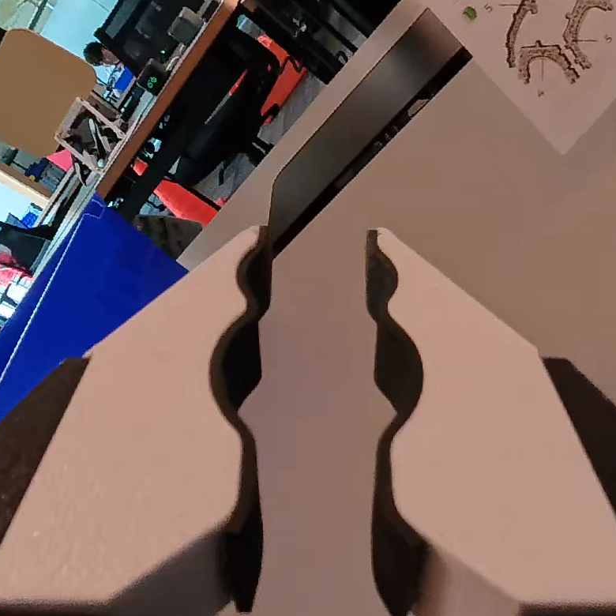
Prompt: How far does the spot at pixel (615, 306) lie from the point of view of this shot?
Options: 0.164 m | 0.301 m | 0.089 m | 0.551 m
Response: 0.164 m

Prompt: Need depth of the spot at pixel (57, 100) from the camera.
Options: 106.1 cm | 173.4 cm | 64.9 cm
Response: 173.4 cm

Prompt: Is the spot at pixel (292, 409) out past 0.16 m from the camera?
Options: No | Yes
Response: Yes

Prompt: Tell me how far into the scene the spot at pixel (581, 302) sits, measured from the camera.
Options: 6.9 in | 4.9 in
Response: 6.9 in

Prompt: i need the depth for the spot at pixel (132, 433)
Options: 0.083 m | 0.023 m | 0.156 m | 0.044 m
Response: 0.083 m

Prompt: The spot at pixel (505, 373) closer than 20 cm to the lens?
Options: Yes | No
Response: Yes

